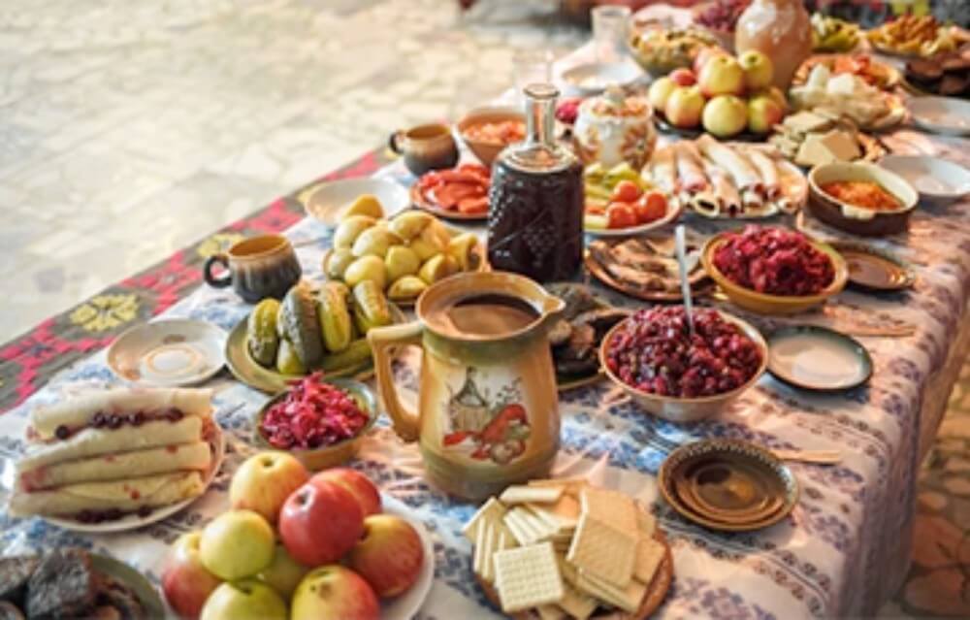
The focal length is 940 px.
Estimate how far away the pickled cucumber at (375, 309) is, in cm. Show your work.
Opposite edges: (364, 279), (377, 327)
Physical span ≈ 6.5 cm
Span in pixels = sqrt((377 - 364)^2 + (327 - 279)^2) = 50 px
Distance = focal length * physical span / span in pixels = 940 * 6.5 / 50 = 122.2 cm
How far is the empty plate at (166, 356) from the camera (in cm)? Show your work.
Opposite edges: (106, 351), (225, 351)
Physical span ≈ 16.2 cm
Span in pixels = 225 - 106 = 119 px
Distance = focal length * physical span / span in pixels = 940 * 16.2 / 119 = 128.0 cm
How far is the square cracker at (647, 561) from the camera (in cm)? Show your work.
Opposite edges: (655, 538), (641, 582)
Physical span ≈ 4.4 cm
Span in pixels = sqrt((655 - 641)^2 + (582 - 538)^2) = 46 px
Distance = focal length * physical span / span in pixels = 940 * 4.4 / 46 = 89.9 cm
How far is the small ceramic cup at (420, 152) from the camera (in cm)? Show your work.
Opposite edges: (390, 149), (452, 132)
Physical span ≈ 11.7 cm
Span in pixels = sqrt((452 - 390)^2 + (149 - 132)^2) = 64 px
Distance = focal length * physical span / span in pixels = 940 * 11.7 / 64 = 171.8 cm
